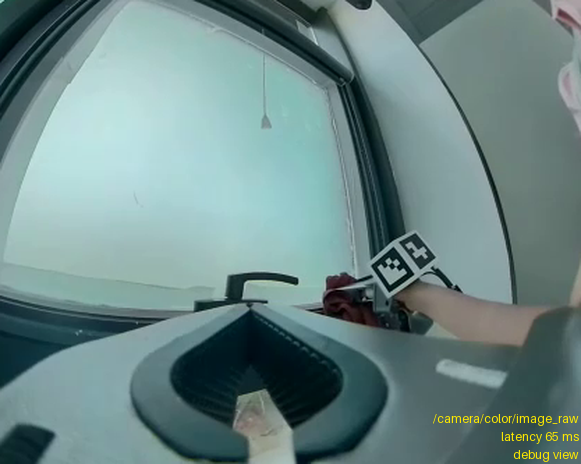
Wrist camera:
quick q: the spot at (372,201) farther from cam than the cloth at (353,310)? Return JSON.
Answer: {"estimate": true}
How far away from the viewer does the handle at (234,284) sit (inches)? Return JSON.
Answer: {"estimate_in": 12.1}
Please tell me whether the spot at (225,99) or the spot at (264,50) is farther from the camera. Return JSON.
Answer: {"estimate": "spot at (264,50)"}
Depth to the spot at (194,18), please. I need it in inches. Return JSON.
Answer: {"estimate_in": 14.7}
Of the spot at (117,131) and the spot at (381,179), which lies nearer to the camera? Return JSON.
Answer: {"estimate": "spot at (117,131)"}
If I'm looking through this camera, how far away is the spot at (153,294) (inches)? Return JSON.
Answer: {"estimate_in": 9.9}
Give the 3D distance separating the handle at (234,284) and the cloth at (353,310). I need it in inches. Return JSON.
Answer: {"estimate_in": 9.4}
